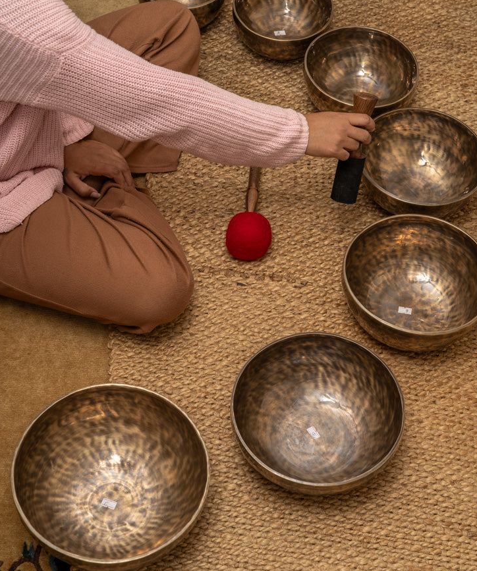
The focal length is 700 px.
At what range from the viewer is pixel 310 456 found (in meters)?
1.15

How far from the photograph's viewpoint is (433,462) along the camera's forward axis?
116 cm

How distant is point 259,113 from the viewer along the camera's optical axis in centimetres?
117

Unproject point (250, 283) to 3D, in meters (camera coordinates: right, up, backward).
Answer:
(0.02, 0.00, -1.38)

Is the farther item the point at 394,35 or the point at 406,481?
the point at 394,35

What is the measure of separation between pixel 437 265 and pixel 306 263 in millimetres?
256

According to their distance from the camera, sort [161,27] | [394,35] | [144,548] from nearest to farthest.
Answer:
[144,548], [161,27], [394,35]

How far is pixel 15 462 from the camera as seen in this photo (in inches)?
40.7

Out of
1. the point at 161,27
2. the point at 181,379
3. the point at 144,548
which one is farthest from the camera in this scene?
the point at 161,27

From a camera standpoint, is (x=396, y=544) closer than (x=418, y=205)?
Yes

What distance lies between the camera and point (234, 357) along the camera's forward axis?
1279mm

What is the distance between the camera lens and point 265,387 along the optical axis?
1214 millimetres

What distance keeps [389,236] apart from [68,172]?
2.13ft

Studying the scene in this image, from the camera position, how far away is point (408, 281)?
1366mm

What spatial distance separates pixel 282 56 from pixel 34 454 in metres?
1.15

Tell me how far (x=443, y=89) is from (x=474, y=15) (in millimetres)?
338

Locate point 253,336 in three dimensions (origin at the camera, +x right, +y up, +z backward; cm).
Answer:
(3, -10, -130)

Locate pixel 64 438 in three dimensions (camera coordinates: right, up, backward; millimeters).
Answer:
(-283, -250, -1134)

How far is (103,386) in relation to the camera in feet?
3.73

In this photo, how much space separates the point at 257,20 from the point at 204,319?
948 millimetres

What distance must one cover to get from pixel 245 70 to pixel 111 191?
1.92 feet

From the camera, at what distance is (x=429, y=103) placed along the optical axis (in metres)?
1.69
